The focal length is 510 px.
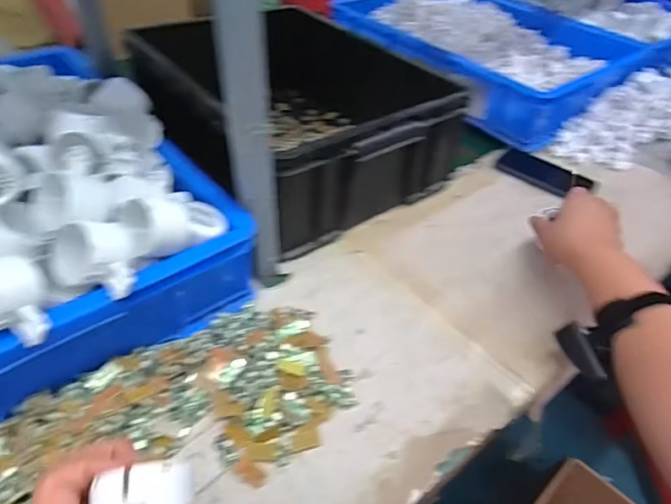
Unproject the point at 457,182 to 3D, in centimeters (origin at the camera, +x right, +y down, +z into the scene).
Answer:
(20.5, -11.7, 84.4)

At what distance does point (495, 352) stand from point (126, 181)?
0.446 metres

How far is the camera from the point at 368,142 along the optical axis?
0.636m

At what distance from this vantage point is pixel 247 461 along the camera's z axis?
0.483 metres

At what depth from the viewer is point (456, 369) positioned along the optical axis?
56.5 cm

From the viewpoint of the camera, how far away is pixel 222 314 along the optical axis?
23.60 inches

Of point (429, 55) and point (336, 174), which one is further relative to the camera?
point (429, 55)

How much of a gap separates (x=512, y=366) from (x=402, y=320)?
0.442 ft

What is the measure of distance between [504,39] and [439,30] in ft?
0.595

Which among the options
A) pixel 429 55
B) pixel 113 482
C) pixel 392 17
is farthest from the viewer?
pixel 392 17

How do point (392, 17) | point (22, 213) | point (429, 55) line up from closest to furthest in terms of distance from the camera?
point (22, 213), point (429, 55), point (392, 17)

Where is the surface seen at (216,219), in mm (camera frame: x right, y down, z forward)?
(-131, -36, 568)

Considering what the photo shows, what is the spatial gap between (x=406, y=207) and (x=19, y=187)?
0.496 metres

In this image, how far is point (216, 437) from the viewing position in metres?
0.499

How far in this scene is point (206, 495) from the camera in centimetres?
45.9

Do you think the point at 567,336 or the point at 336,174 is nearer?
the point at 567,336

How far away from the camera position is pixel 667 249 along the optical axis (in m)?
0.740

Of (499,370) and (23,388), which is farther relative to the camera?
(499,370)

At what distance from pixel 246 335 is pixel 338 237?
213 mm

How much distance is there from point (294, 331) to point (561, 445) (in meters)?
1.067

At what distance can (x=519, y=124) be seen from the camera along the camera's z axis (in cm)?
92.5

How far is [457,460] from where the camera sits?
489mm

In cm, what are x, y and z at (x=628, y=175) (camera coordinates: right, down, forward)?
(53.0, -13.9, 89.8)
